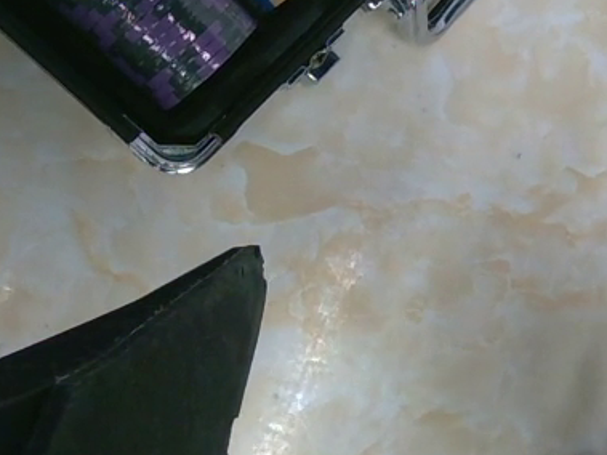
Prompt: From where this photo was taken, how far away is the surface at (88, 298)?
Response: 251mm

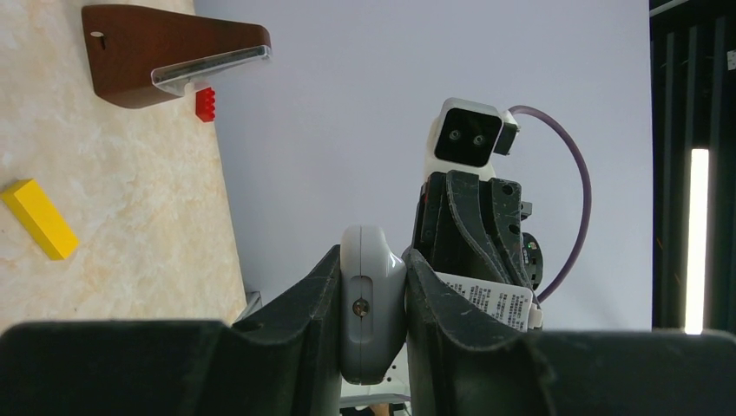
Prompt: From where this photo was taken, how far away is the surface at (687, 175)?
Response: 2161mm

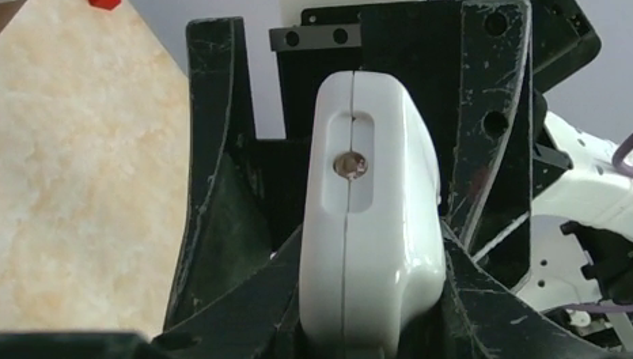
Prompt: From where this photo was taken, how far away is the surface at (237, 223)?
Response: 220mm

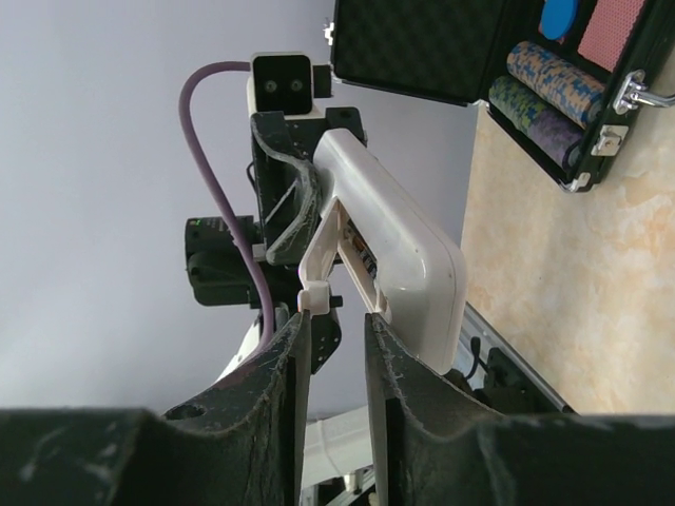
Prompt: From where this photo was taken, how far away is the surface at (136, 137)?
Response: 658mm

